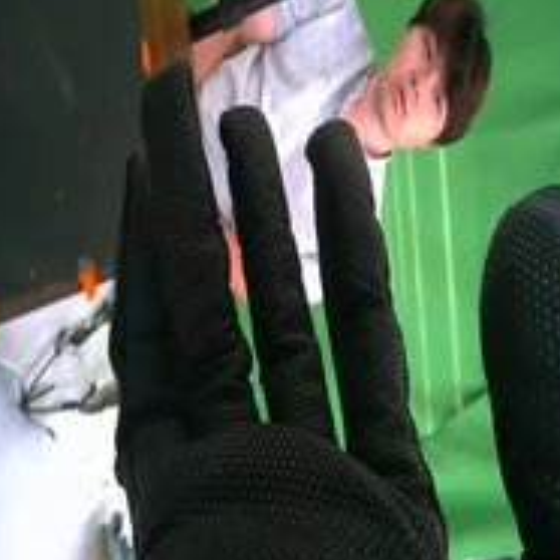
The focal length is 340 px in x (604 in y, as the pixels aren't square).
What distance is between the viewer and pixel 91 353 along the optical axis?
0.242m

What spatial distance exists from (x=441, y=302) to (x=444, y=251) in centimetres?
10.5

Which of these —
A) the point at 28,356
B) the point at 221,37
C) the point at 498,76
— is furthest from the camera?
the point at 498,76

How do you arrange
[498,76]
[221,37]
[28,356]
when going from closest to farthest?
[28,356], [221,37], [498,76]

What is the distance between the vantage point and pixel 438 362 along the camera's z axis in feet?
4.128

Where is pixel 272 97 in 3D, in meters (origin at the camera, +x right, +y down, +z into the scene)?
(-0.019, -0.247, 0.820)

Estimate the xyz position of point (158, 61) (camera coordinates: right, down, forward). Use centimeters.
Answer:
(-13.7, -13.8, 37.8)

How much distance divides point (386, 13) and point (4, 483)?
1225 millimetres

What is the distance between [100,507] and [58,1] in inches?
8.17

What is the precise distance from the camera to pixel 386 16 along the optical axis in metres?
1.143

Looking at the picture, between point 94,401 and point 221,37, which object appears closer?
point 94,401

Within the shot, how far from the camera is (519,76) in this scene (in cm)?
113.5

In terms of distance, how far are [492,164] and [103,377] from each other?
1293 millimetres

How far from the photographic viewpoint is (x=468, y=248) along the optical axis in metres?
1.213

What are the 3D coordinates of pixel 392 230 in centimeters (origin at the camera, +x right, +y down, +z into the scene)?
(41.1, -10.2, 124.7)

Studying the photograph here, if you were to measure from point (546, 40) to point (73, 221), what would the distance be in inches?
55.06

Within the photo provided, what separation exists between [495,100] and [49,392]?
4.398 ft

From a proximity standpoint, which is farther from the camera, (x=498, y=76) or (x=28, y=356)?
(x=498, y=76)

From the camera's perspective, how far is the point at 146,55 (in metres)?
0.354

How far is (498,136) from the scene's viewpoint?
45.89 inches

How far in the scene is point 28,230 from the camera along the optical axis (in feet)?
0.668

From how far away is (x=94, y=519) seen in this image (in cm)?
22.8

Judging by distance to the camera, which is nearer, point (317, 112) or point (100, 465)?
point (100, 465)
